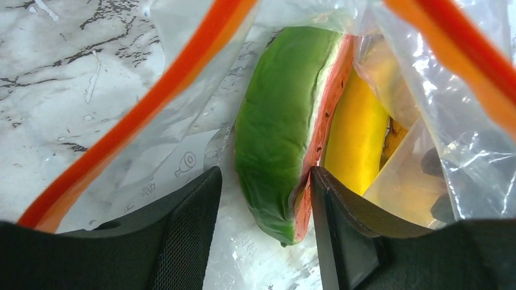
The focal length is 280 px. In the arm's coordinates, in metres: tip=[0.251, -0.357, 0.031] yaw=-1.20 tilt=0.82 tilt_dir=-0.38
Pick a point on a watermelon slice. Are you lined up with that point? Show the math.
Watermelon slice: pixel (276, 127)
Spot straight below the gripper: (265, 172)
Offset right in the image ≈ 0.000 m
Offset up in the image ≈ 0.027 m
Image right, in the arm's axes = (cos(yaw), sin(yaw)) = (cos(-1.20), sin(-1.20)) = (0.362, -0.932)
Image up, in the arm's axes = (-sin(yaw), cos(yaw)) = (0.932, 0.362)
Move = offset right · image right + offset up · image up = 0.000 · (0.362, -0.932) + 0.027 · (0.932, 0.362) = (0.025, 0.010) m
New position = tip + move = (0.251, -0.357) + (0.025, 0.010) = (0.276, -0.347) m
Distance to move = √(0.025² + 0.010²) = 0.027 m
Lined up (within 0.02 m)? 0.027 ≥ 0.02, so no
